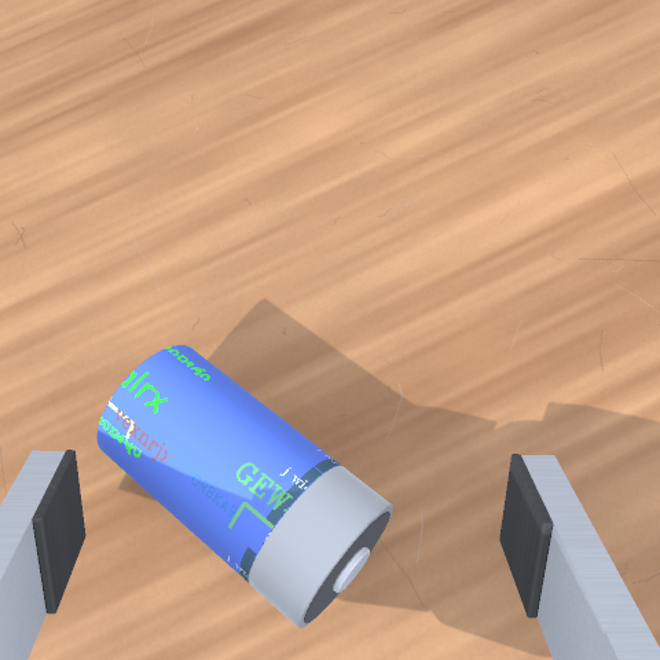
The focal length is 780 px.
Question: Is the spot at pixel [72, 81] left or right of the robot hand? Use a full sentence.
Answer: To grasp the spot at pixel [72, 81], the jaws have to slide left.

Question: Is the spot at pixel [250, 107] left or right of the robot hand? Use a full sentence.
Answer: To grasp the spot at pixel [250, 107], the jaws have to slide left.

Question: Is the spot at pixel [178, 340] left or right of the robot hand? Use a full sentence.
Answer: To grasp the spot at pixel [178, 340], the jaws have to slide left.

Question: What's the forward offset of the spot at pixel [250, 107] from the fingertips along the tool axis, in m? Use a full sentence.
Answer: Projected onto the approach axis, the distance from the fingertips to the spot at pixel [250, 107] comes to 0.087m.

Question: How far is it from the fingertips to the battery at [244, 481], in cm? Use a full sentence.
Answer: The battery at [244, 481] lies roughly 1.4cm from the fingertips.

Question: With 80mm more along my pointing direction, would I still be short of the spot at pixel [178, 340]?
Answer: No

